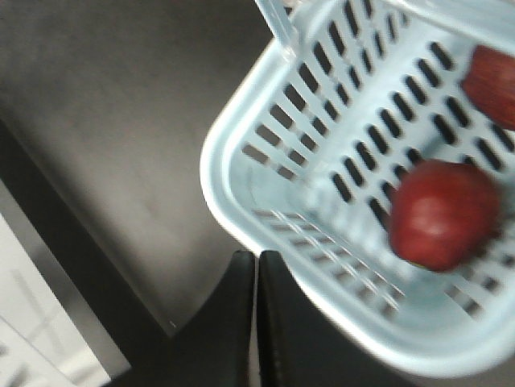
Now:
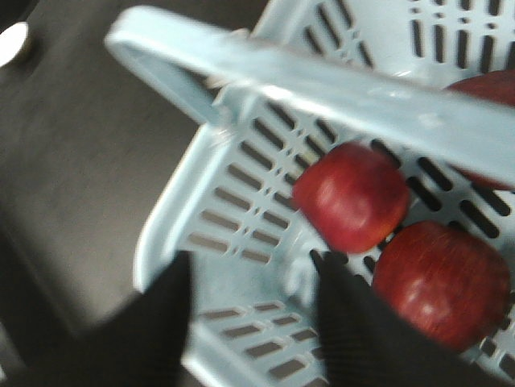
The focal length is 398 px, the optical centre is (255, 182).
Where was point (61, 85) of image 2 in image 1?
[82, 3]
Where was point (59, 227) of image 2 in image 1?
[83, 146]
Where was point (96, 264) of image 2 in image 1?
[122, 182]
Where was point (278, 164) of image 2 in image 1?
[322, 90]
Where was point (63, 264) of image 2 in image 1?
[88, 181]
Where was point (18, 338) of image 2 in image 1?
[50, 244]
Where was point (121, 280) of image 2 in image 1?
[148, 198]
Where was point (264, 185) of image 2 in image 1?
[307, 108]
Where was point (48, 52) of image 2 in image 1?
out of view
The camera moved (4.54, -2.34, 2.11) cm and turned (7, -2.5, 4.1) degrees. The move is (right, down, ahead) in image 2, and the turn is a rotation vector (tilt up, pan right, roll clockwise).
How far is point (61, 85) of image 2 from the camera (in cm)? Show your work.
Same point in image 1: (82, 3)
Lens distortion: small
Corrected for the turn = (82, 3) rotated by (-7, 2.5, -4.1) degrees = (99, 72)
Parallax in x = 99 - 61 = 38 px
Pixels from centre = 99 - 255 = -156 px
Depth = (focal length * move right - pixels from centre * move ahead) / parallax = (398 * 4.54 - (-156) * 2.11) / 38 = (1806.92 - (-329.16)) / 38 = 2136.08 / 38 = 56.2 cm
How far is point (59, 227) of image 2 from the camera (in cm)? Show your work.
Same point in image 1: (83, 146)
Lens distortion: small
Corrected for the turn = (83, 146) rotated by (-7, 2.5, -4.1) degrees = (103, 206)
Parallax in x = 103 - 59 = 44 px
Pixels from centre = 103 - 255 = -152 px
Depth = (focal length * move right - pixels from centre * move ahead) / parallax = (398 * 4.54 - (-152) * 2.11) / 44 = (1806.92 - (-320.72)) / 44 = 2127.64 / 44 = 48.4 cm
